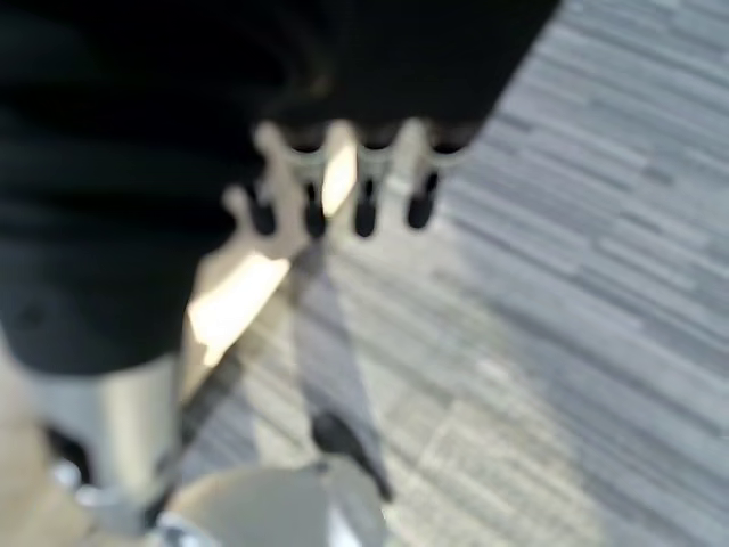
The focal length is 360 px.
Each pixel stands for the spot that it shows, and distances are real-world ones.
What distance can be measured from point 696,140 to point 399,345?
2.082 feet

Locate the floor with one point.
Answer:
[592, 295]

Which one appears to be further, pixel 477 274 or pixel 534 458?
pixel 477 274

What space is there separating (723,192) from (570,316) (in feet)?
1.152

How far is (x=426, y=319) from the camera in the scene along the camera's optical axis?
56.7 centimetres

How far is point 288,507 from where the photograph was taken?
0.842 ft

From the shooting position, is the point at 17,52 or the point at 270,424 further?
the point at 270,424

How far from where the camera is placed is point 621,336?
53.3cm

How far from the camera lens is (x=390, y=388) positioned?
1.772 ft

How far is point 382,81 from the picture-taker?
94 mm

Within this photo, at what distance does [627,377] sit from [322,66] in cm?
61.8

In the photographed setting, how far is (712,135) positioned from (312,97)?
2.838 ft

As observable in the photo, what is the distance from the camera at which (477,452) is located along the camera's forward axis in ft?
1.650

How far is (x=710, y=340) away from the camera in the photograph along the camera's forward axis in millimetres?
519

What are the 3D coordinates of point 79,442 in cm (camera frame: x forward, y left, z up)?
(9.7, 7.2, -4.1)

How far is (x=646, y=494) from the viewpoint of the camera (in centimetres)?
46.8

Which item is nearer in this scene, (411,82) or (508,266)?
(411,82)

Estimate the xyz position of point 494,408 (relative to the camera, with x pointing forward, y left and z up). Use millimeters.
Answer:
(518, -212, -169)
